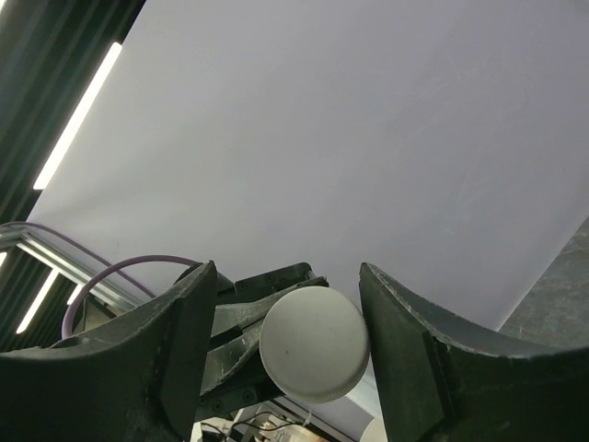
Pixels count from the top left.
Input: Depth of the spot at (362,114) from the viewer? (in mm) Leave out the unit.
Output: 717
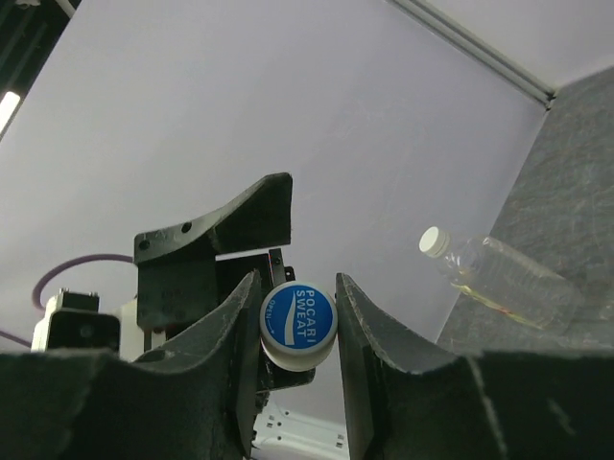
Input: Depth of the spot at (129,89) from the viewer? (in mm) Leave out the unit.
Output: 727
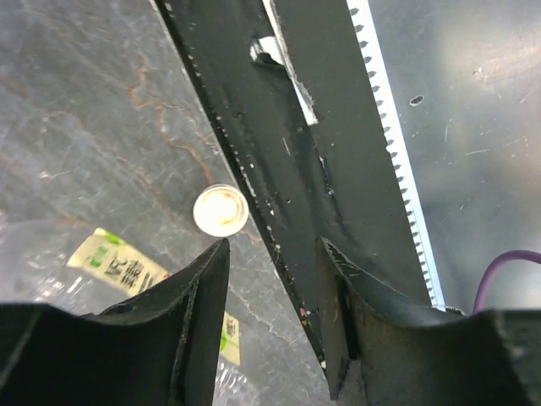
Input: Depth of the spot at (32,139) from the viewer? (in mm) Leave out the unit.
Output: 229
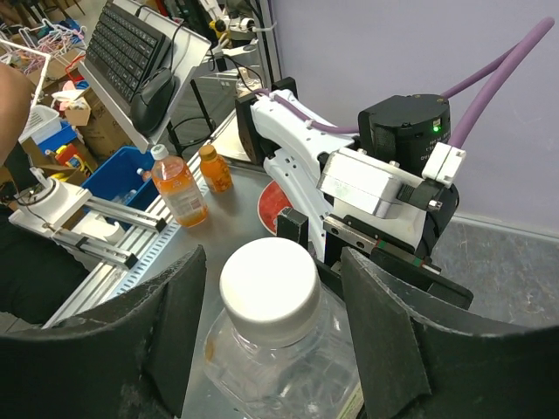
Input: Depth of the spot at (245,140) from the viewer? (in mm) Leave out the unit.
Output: 552
